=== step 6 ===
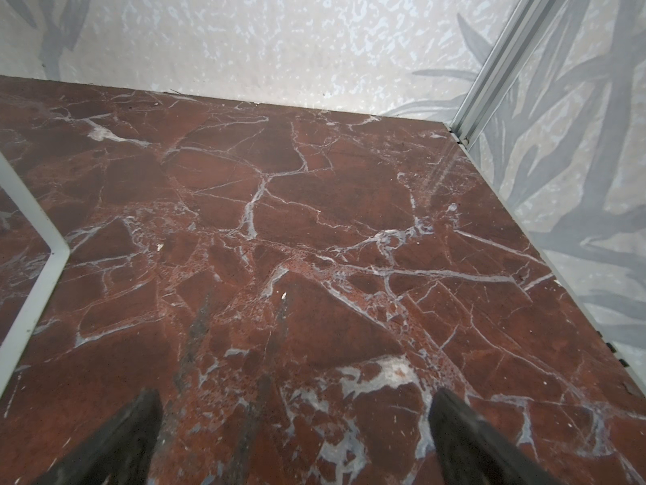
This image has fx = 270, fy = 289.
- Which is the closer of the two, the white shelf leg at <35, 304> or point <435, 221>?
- the white shelf leg at <35, 304>
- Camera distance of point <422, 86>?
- about 43.0 cm
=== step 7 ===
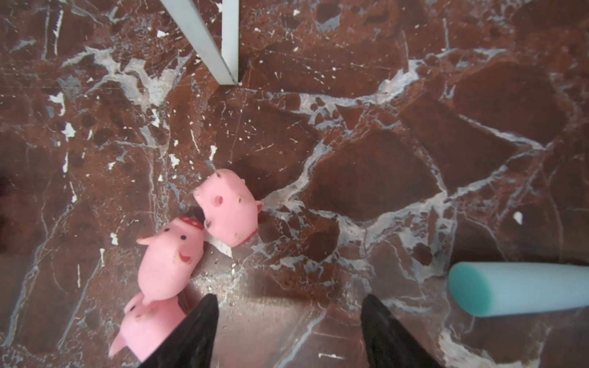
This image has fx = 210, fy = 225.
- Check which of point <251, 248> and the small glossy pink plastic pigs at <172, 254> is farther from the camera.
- point <251, 248>
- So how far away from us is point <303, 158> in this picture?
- about 14.4 cm
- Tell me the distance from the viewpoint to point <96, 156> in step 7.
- about 15.1 cm
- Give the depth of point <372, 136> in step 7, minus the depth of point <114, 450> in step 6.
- 7.8 cm
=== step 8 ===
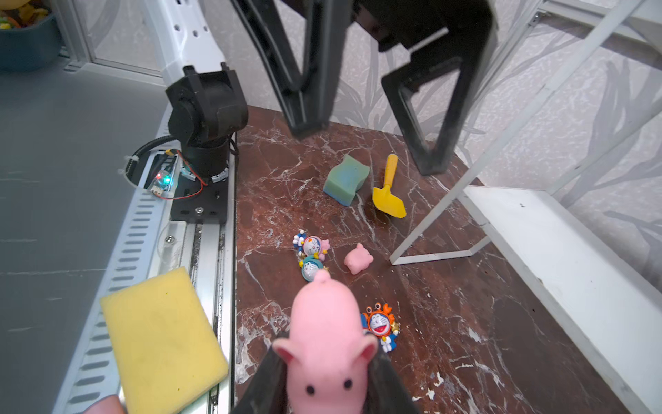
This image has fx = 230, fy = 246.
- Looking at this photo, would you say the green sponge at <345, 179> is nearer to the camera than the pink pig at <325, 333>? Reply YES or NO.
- NO
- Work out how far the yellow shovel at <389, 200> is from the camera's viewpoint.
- about 49.1 cm
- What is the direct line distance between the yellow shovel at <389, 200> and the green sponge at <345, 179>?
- about 11.4 cm
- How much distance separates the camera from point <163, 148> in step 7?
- about 14.8 cm
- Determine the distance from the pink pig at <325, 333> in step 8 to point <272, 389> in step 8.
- about 2.1 cm
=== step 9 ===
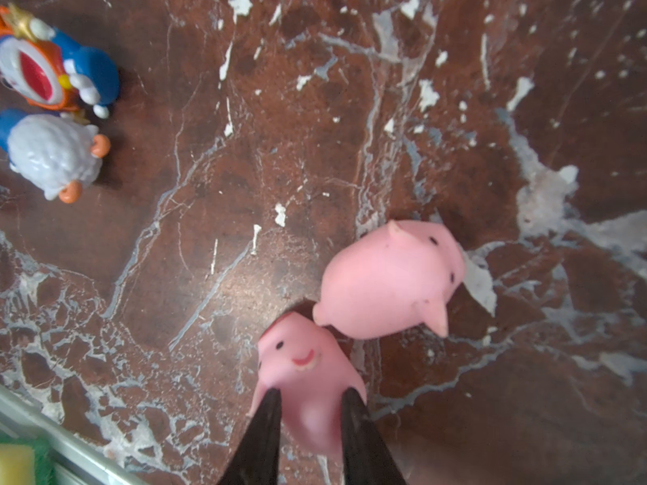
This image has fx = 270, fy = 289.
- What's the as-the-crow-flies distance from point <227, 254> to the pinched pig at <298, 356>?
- about 5.4 cm
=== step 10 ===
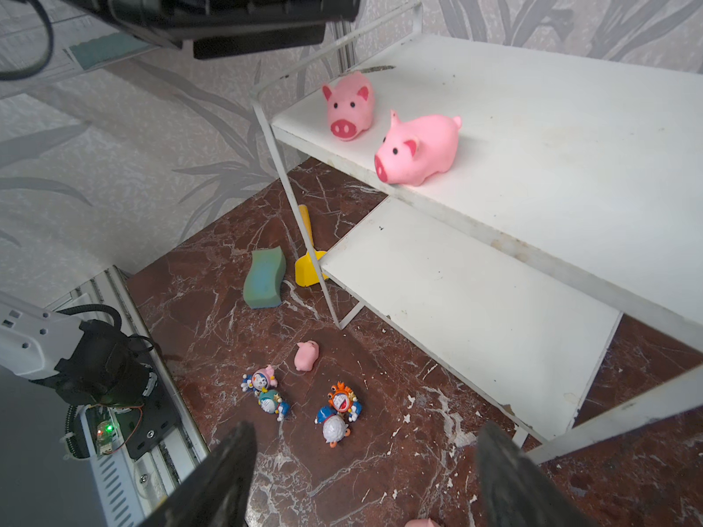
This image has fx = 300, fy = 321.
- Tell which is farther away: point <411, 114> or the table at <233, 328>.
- the table at <233, 328>
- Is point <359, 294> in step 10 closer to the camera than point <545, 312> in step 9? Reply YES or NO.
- NO
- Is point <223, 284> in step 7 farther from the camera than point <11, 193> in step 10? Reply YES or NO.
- NO
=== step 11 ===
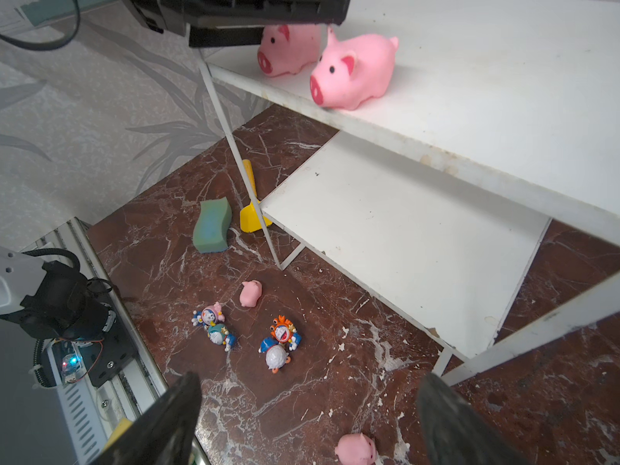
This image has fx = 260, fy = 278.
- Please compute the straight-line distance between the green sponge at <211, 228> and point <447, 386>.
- about 50.1 cm
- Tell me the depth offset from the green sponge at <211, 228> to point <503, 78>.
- about -36.9 cm
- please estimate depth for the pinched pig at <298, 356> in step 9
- about 9.0 cm
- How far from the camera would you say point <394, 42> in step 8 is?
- about 15.4 cm
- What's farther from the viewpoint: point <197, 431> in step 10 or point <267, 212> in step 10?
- point <267, 212> in step 10
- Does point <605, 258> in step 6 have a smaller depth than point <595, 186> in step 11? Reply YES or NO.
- NO
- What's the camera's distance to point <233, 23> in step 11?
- about 11.4 cm
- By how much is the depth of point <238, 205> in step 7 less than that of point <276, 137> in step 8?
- 40.5 cm
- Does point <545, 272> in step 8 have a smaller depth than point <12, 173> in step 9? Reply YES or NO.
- NO
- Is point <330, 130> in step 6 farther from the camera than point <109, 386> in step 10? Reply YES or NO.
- NO
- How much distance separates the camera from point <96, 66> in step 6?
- about 33.4 cm
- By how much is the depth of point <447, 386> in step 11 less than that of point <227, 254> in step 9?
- 3.7 cm
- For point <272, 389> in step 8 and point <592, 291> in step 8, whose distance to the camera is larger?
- point <592, 291> in step 8
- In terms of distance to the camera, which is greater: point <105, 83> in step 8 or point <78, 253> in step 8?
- point <105, 83> in step 8
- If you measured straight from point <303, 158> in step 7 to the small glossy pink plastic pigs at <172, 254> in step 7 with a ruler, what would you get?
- about 9.9 cm
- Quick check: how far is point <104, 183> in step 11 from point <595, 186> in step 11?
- about 83.2 cm
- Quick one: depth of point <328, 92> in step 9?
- about 10.5 cm
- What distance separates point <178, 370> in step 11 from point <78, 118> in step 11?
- about 53.9 cm
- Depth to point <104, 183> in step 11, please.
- about 64.6 cm
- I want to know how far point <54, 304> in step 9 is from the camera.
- about 14.1 cm
